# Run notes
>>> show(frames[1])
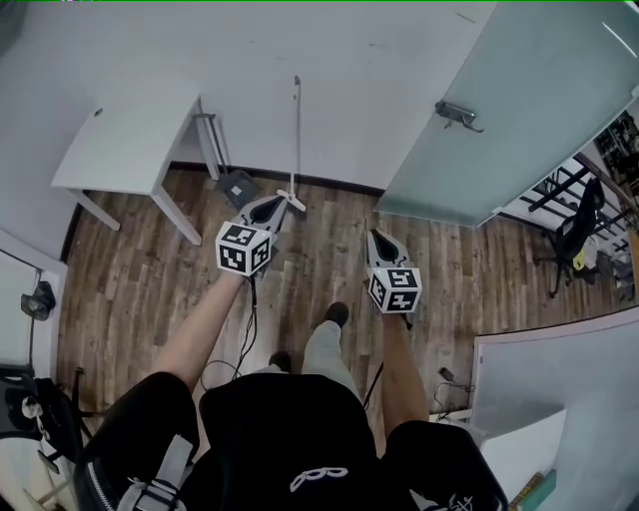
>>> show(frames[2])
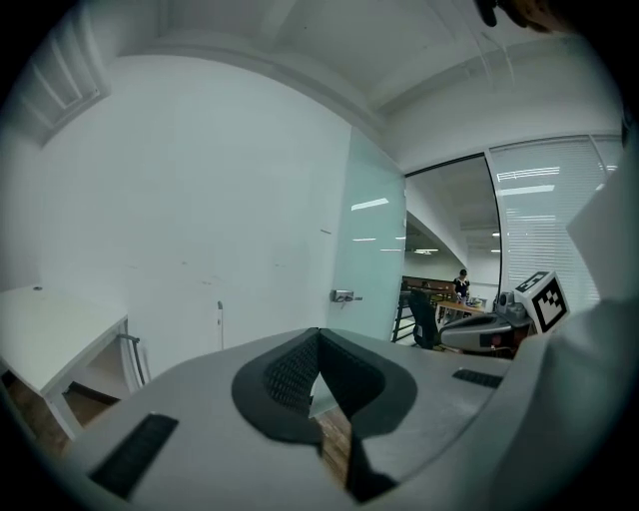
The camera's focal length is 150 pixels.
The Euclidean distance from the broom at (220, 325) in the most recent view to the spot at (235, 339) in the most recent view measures 12.3 cm.
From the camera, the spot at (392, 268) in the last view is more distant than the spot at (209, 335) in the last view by 69.5 cm.
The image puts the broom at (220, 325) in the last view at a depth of 68.4 cm.
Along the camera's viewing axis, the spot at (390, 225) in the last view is 132.4 cm out.
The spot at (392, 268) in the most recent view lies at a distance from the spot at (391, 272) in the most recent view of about 3.2 cm.
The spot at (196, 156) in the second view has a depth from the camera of 59.2 cm.
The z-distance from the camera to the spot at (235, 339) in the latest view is 72.3 cm.
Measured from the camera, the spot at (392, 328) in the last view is 140.0 cm away.
